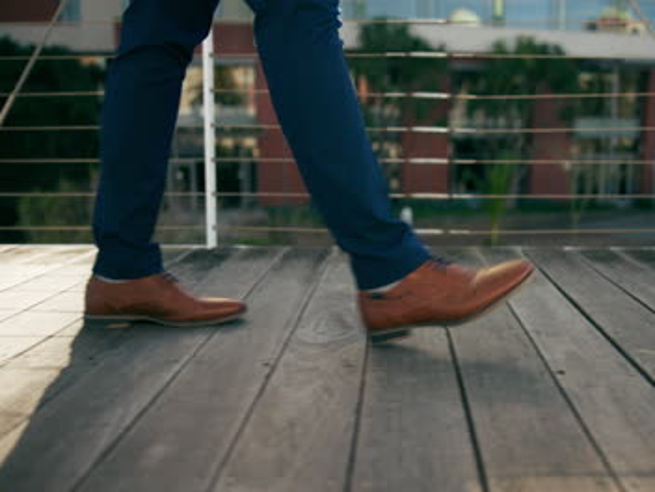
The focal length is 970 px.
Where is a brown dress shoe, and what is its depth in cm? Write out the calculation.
Pixel: (440, 297)
Opposite edges: (361, 315), (533, 271)
Size in pixels = √((533 − 361)² + (315 − 271)²) = 178 px
Physical size ≈ 29.8 cm
Distance from the camera = focal length × physical size ÷ size in pixels = 970 × 29.8 ÷ 178 = 162.4 cm
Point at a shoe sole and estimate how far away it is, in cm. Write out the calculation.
Pixel: (451, 321)
Opposite edges: (373, 341), (534, 273)
Size in pixels = √((534 − 373)² + (341 − 273)²) = 175 px
Physical size ≈ 30.4 cm
Distance from the camera = focal length × physical size ÷ size in pixels = 970 × 30.4 ÷ 175 = 168.5 cm
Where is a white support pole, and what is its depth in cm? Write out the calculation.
Pixel: (209, 140)
Opposite edges: (209, 32), (211, 246)
Size in pixels = √((211 − 209)² + (246 − 32)²) = 214 px
Physical size ≈ 61.2 cm
Distance from the camera = focal length × physical size ÷ size in pixels = 970 × 61.2 ÷ 214 = 277.4 cm
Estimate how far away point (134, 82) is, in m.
1.716
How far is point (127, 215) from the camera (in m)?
1.749
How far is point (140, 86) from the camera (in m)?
1.717
